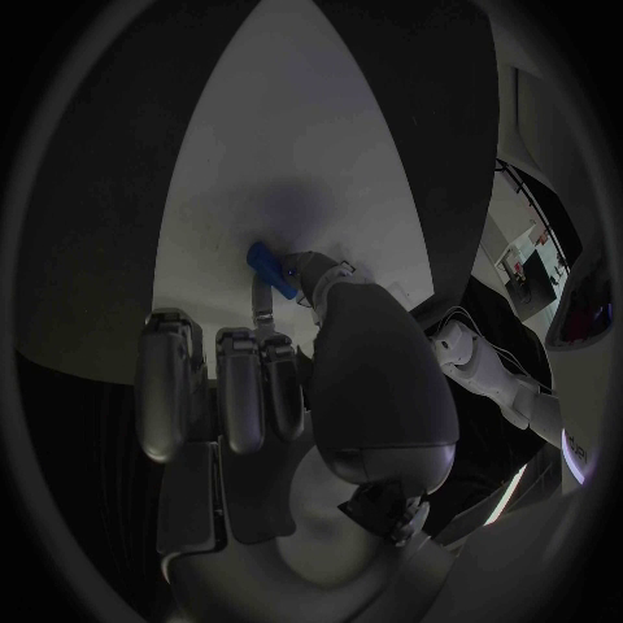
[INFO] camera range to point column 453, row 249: 19 centimeters
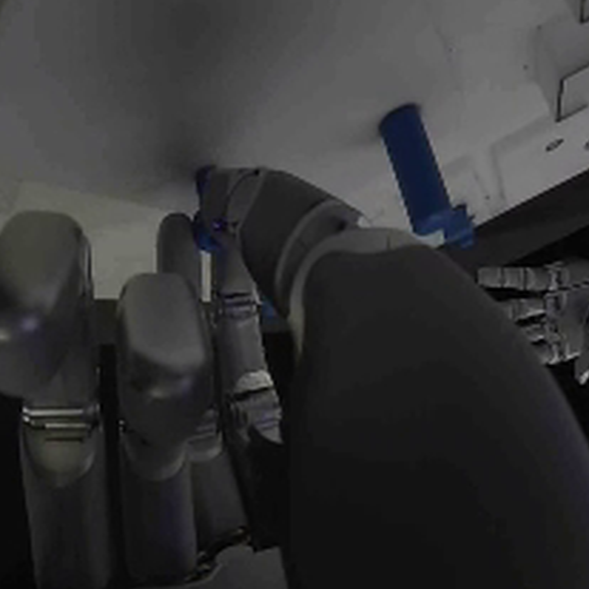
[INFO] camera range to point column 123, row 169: 11 centimeters
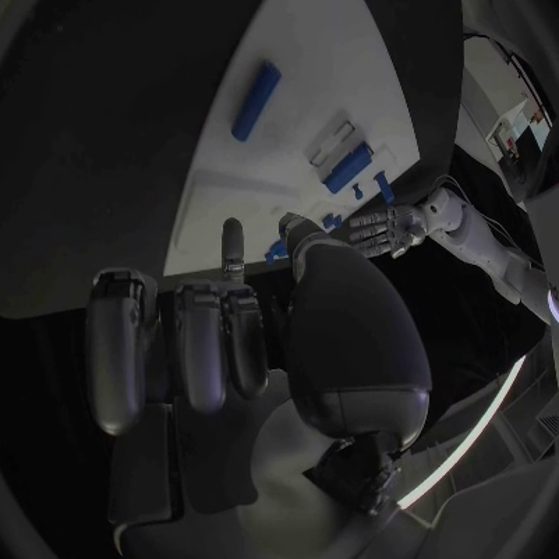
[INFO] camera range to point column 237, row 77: 9 centimeters
